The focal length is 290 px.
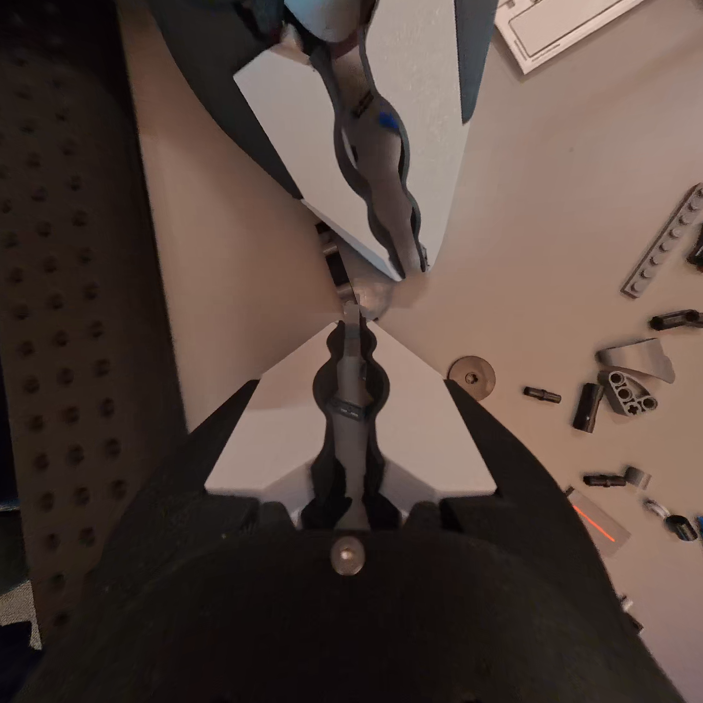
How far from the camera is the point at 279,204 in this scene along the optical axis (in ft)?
0.58

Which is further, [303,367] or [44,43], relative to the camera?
[44,43]

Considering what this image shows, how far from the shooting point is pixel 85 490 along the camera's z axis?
15.9cm

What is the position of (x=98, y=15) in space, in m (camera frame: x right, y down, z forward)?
(-0.159, -0.211, 0.185)

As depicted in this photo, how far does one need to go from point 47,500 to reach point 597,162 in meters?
0.35

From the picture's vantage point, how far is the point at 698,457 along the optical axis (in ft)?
0.47

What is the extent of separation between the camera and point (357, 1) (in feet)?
0.32

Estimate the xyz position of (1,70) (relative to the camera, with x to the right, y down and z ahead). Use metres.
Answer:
(-0.212, -0.170, 0.179)

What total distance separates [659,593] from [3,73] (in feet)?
1.51

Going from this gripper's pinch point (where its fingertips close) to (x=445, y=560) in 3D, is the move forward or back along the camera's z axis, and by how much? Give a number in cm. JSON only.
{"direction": "back", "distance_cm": 10.4}

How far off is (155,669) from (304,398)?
0.06 m

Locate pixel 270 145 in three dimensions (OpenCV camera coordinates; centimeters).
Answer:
(-2.9, -7.3, 10.4)

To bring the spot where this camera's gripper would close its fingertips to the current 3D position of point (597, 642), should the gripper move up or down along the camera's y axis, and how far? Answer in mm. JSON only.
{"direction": "down", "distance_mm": 55}

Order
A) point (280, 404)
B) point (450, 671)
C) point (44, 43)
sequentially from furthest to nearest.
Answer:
point (44, 43) > point (280, 404) > point (450, 671)

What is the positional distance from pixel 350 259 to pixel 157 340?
0.12 meters

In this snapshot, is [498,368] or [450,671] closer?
[450,671]

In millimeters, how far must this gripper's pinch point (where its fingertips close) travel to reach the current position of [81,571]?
195

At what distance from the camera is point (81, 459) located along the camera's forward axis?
6.30 inches

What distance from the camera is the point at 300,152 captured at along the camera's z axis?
105 mm

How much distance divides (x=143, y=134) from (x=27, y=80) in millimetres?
65

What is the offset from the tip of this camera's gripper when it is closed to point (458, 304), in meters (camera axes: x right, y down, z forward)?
(0.059, -0.011, 0.010)

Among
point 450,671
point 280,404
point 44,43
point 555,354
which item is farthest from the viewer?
point 44,43

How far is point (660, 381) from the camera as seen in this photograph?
0.15 meters

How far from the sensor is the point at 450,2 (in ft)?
0.26

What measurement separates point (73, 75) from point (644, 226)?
331 millimetres

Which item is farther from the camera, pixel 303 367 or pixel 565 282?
pixel 565 282

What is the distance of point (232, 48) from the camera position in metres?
0.09
